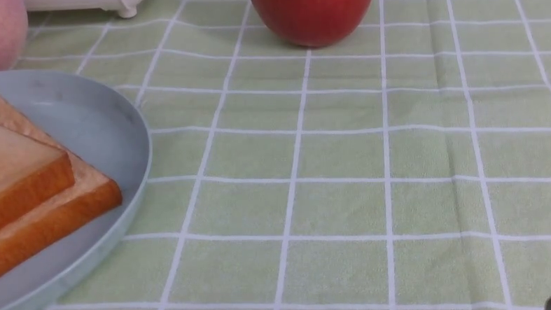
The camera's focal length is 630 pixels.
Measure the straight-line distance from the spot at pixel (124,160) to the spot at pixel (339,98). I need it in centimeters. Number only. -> 12.7
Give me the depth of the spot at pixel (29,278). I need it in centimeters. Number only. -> 28.9
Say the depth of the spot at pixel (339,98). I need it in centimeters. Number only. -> 37.7
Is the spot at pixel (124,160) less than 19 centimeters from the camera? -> nope
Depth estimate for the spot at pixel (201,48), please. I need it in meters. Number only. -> 0.435
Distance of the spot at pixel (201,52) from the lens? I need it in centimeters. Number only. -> 43.2
